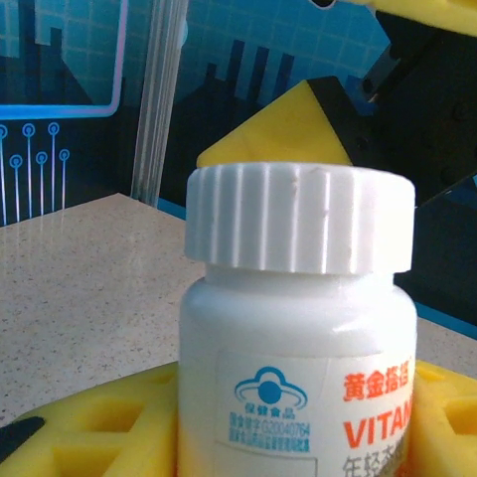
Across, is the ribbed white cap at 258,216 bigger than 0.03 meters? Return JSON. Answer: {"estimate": false}
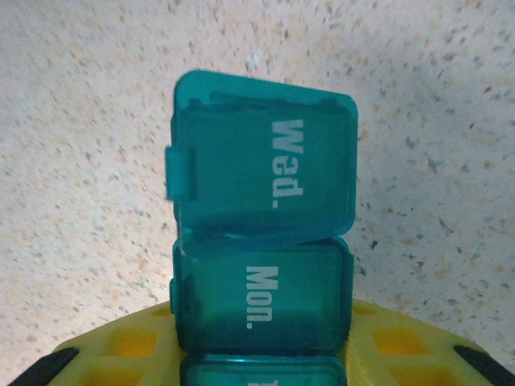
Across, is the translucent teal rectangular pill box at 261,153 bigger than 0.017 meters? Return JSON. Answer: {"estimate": true}
